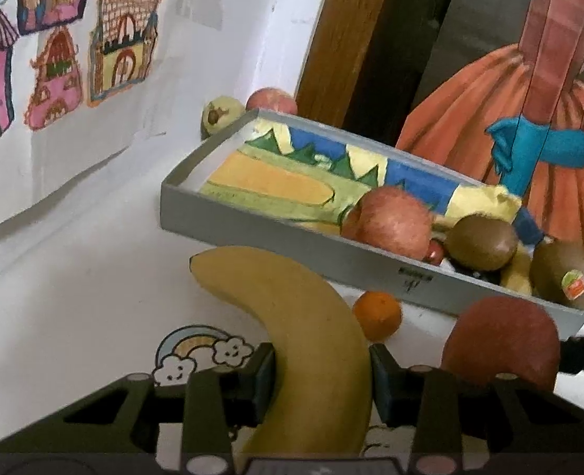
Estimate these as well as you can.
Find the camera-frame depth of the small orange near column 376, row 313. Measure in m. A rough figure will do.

0.23 m

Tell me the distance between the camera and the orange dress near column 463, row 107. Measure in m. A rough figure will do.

0.69 m

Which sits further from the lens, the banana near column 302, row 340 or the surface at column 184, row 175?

the surface at column 184, row 175

